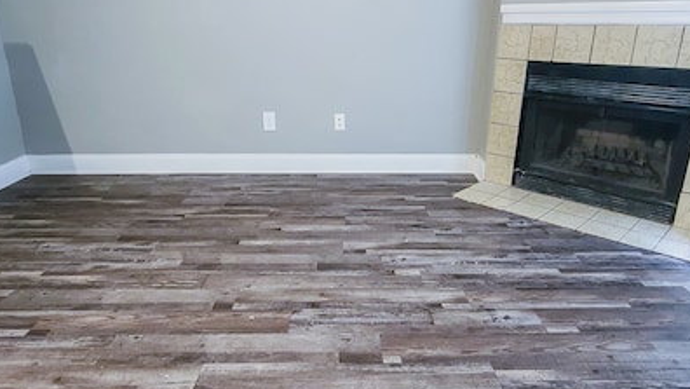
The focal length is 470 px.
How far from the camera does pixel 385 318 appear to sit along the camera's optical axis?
170 centimetres

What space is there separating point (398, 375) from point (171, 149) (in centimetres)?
246

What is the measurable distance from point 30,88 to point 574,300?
11.2ft

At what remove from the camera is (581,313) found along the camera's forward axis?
173cm

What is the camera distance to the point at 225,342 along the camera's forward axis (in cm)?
158

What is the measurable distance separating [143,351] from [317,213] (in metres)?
1.26

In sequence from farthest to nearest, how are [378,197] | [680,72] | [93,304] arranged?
[378,197] → [680,72] → [93,304]

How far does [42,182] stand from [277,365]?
2.52m

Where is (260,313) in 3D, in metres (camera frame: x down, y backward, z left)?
(0.43, -1.73, 0.31)

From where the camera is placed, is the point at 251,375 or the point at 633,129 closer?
the point at 251,375

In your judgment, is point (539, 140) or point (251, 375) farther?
point (539, 140)

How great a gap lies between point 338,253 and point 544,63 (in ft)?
5.49

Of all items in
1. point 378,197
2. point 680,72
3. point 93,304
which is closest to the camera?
point 93,304

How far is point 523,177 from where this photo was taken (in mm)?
2948

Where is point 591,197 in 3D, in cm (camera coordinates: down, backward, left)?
(2, -269, -143)

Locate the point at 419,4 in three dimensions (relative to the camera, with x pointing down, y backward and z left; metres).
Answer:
(-1.22, -2.97, -0.48)

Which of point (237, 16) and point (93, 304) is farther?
point (237, 16)

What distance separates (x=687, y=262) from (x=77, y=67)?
360 centimetres

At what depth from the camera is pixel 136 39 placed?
303 cm

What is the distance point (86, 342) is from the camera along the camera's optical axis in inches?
62.3

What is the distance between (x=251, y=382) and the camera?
1400mm

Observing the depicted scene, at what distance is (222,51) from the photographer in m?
3.07

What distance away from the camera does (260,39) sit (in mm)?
3047
